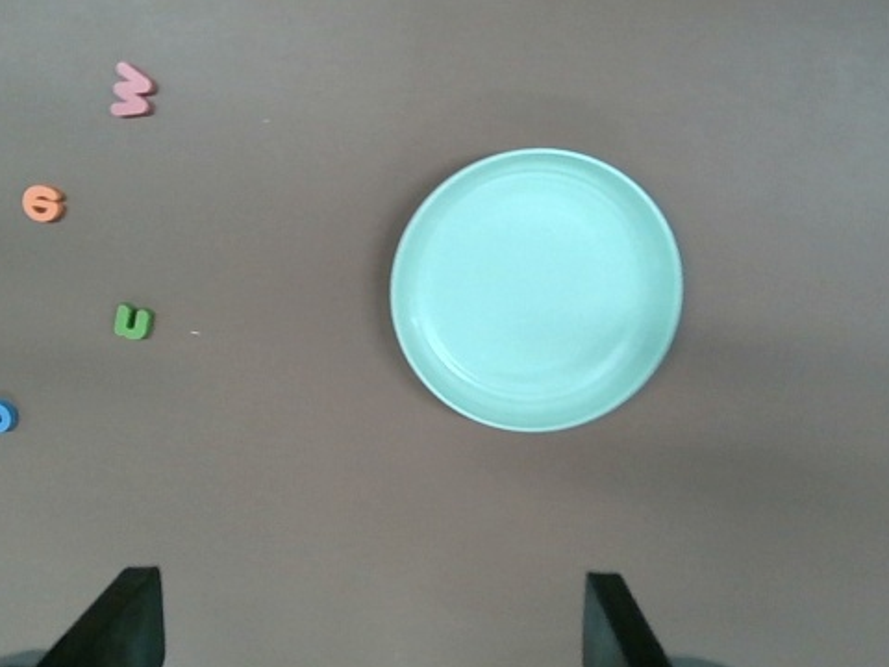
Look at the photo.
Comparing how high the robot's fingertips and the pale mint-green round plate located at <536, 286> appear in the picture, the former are lower.
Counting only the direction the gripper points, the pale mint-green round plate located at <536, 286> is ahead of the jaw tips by 0.35 m.
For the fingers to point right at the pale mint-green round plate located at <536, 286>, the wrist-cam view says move up.
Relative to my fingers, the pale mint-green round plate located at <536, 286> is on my right.
